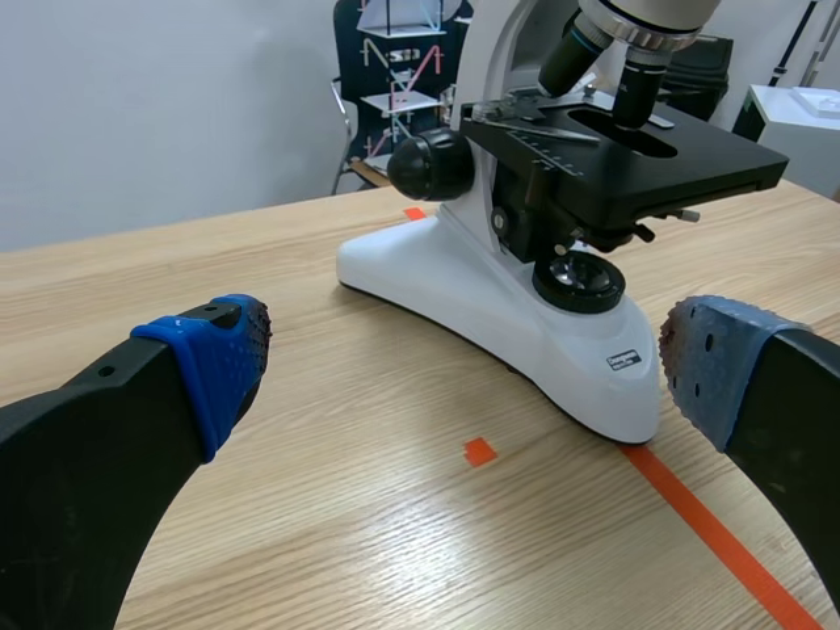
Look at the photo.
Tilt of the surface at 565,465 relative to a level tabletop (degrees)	0 degrees
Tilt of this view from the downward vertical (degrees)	51 degrees
